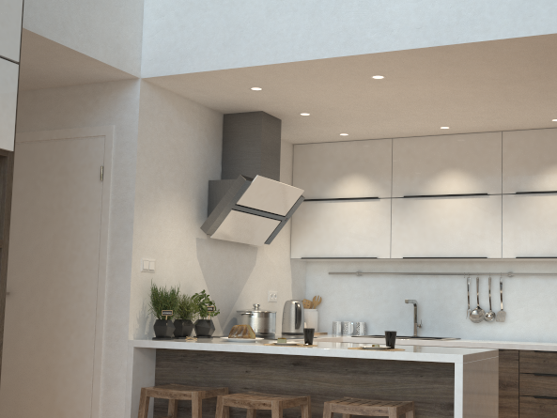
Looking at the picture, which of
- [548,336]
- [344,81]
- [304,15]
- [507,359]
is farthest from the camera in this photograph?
[548,336]

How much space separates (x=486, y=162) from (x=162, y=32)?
2.59 m

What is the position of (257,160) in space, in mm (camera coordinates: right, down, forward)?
(-139, -334, 5731)

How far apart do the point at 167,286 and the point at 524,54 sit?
254 centimetres

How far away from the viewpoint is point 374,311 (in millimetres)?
6732

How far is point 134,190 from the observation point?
498cm

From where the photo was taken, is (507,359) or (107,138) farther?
(507,359)

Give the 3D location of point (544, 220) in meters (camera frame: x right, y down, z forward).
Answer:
(1.91, 0.08, 5.89)

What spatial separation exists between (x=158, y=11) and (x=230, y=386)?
2257 millimetres

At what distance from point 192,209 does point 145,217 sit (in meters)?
0.52

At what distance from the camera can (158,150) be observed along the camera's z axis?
519cm

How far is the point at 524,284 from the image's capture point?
6209 millimetres

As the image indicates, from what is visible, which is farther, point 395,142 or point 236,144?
point 395,142

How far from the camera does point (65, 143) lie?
5.26m

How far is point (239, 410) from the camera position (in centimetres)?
474

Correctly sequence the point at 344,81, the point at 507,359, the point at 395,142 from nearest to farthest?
1. the point at 344,81
2. the point at 507,359
3. the point at 395,142

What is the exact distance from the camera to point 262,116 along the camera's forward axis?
5.76 meters

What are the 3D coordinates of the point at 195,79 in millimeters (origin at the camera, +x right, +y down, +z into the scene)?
(-491, -773, 5026)

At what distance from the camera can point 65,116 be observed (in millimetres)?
5286

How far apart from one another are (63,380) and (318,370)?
1.59 m

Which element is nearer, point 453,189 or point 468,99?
point 468,99

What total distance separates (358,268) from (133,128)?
100 inches

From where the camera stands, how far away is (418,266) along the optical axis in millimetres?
6609
